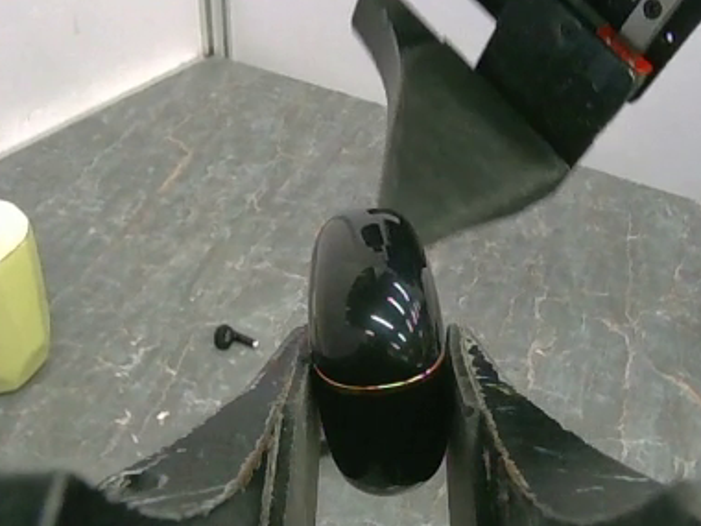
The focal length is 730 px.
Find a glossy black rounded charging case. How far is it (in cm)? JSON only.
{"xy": [375, 322], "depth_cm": 11.3}
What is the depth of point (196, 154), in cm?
74.6
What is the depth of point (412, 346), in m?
0.115
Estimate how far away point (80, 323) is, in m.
0.538
